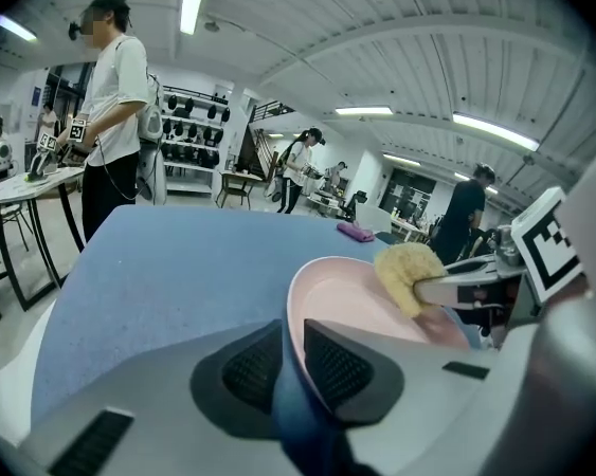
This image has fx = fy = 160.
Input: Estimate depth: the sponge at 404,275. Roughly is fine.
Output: 0.18 metres.
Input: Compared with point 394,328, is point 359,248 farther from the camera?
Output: Yes.
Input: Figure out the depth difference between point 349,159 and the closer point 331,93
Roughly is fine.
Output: 1.64 metres.
